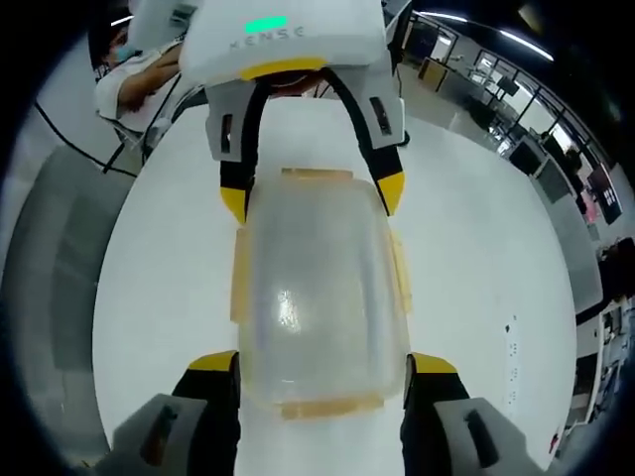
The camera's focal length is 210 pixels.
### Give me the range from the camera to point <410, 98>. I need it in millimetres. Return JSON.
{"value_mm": 2148}

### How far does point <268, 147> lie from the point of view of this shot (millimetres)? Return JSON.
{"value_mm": 280}

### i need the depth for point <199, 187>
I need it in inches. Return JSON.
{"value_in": 9.3}

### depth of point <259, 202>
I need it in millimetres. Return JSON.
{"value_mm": 167}

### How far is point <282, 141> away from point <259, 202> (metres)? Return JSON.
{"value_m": 0.180}

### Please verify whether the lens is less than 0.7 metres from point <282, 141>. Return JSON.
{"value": true}

